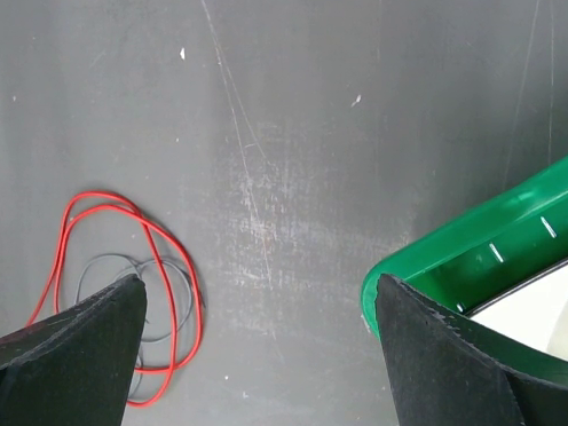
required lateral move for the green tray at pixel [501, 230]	right
